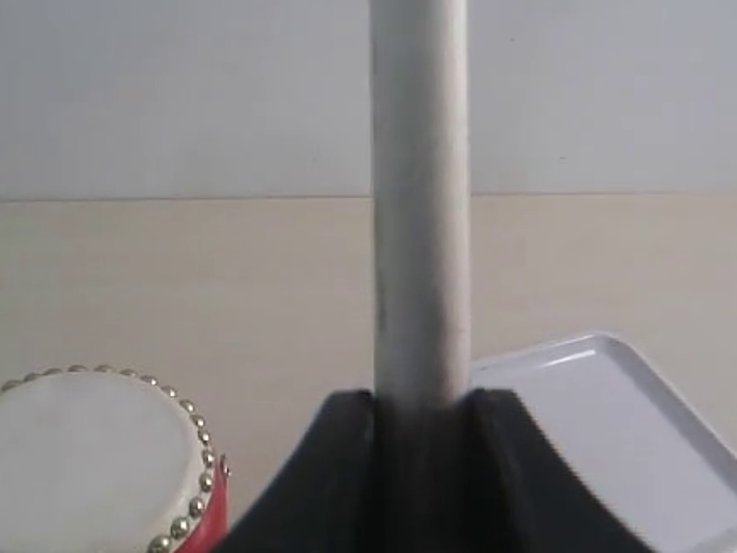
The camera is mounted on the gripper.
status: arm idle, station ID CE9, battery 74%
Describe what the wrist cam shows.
Dark gripper fingers hold an upright white rod over a light wood-look table, with a studded red-sided drum at the lower left and a white tray at the lower right.

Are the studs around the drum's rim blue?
No, they're metallic, gold or brass-looking.

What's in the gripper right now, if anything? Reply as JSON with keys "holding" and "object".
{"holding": true, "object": "white cylindrical rod"}

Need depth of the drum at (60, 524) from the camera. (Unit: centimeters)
36.0 cm

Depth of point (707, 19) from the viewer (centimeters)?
72.2 cm

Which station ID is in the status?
CE9

